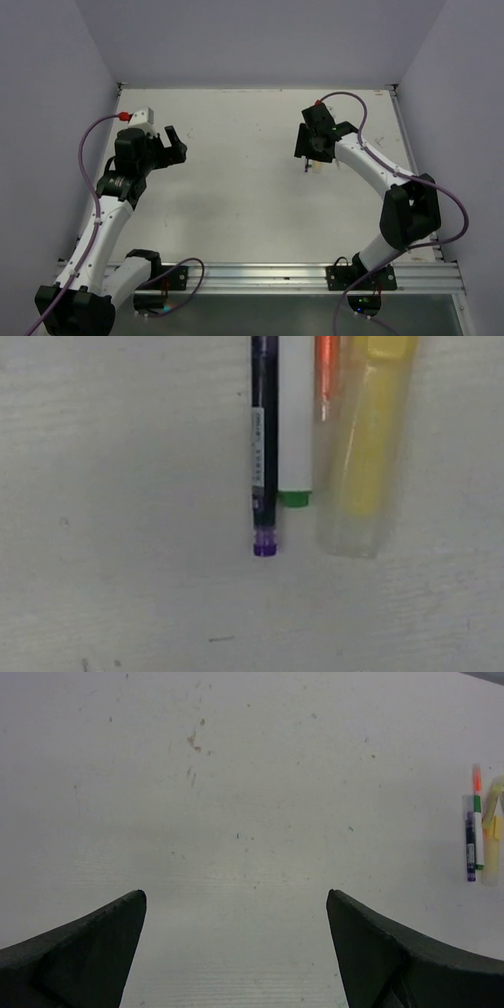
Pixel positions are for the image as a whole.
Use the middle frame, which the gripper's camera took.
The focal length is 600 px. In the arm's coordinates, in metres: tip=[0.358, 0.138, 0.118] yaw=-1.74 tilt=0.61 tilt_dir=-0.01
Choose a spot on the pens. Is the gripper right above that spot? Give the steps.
Pens: pixel (374, 384)
Going straight down, the gripper lands at: (258, 565)
Gap right in the image ≈ 0.041 m
Gap up in the image ≈ 0.072 m
Image right, in the arm's axes = (cos(yaw), sin(yaw)) = (cos(-1.74), sin(-1.74)) = (-0.168, -0.986)
Image up, in the arm's axes = (-sin(yaw), cos(yaw)) = (0.986, -0.168)
Move = gap right × image right + gap up × image up = 0.041 × (-0.168, -0.986) + 0.072 × (0.986, -0.168) = (0.064, -0.053) m
New position = tip + move = (0.358, 0.138) + (0.064, -0.053) = (0.422, 0.085) m
Length of the move = √(0.064² + (-0.053)²) = 0.083 m
Lined up (within 0.02 m)? 0.083 ≥ 0.02, so no
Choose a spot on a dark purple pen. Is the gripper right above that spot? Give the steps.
Dark purple pen: pixel (263, 399)
Going straight down, the gripper lands at: (258, 565)
Gap right in the image ≈ 0.001 m
Gap up in the image ≈ 0.066 m
Image right, in the arm's axes = (cos(yaw), sin(yaw)) = (cos(-1.74), sin(-1.74)) = (-0.168, -0.986)
Image up, in the arm's axes = (-sin(yaw), cos(yaw)) = (0.986, -0.168)
Move = gap right × image right + gap up × image up = 0.001 × (-0.168, -0.986) + 0.066 × (0.986, -0.168) = (0.065, -0.012) m
New position = tip + move = (0.358, 0.138) + (0.065, -0.012) = (0.423, 0.126) m
Length of the move = √(0.065² + (-0.012)²) = 0.066 m
Lined up (within 0.02 m)? 0.066 ≥ 0.02, so no
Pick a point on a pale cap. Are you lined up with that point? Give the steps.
Pale cap: pixel (352, 513)
Going straight down, the gripper lands at: (258, 565)
Gap right in the image ≈ 0.037 m
Gap up in the image ≈ 0.023 m
Image right, in the arm's axes = (cos(yaw), sin(yaw)) = (cos(-1.74), sin(-1.74)) = (-0.168, -0.986)
Image up, in the arm's axes = (-sin(yaw), cos(yaw)) = (0.986, -0.168)
Move = gap right × image right + gap up × image up = 0.037 × (-0.168, -0.986) + 0.023 × (0.986, -0.168) = (0.016, -0.040) m
New position = tip + move = (0.358, 0.138) + (0.016, -0.040) = (0.374, 0.098) m
Length of the move = √(0.016² + (-0.040)²) = 0.043 m
Lined up (within 0.02 m)? 0.043 ≥ 0.02, so no
